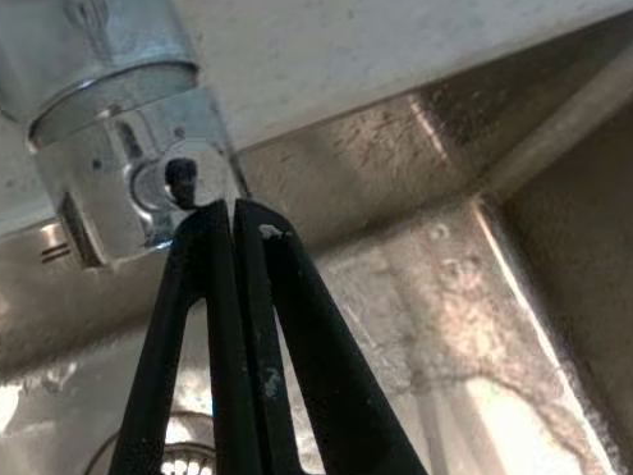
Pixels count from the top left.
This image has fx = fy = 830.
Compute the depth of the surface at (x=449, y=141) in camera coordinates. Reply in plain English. That's 355 mm.
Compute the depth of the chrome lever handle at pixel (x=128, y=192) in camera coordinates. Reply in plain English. That's 170 mm.
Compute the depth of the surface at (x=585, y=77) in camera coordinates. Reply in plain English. That's 346 mm.
